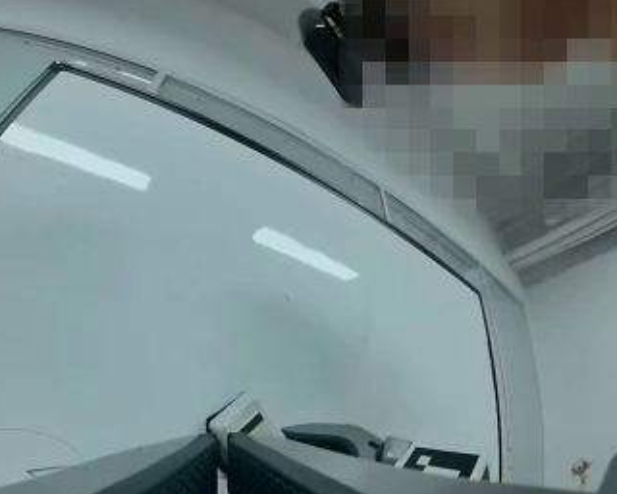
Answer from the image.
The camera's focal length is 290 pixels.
How far does the spot at 382,141 lie from the point of view of this shot? Answer: ~71.6in
Tell me whether the spot at 425,386 is closer to the camera than the spot at 392,244. Yes or no? Answer: yes
What's the distance to the spot at 8,458 from the camera position? Answer: ~4.2in
Is the distance from the camera to the spot at 211,33 greater than the distance to the spot at 301,66? Yes or no? Answer: no
Give the depth of the spot at 151,298 relative to the camera. Answer: ~10.1in
Judging from the image, how far is the spot at 425,386 from the spot at 211,33? Answer: ~66.1in
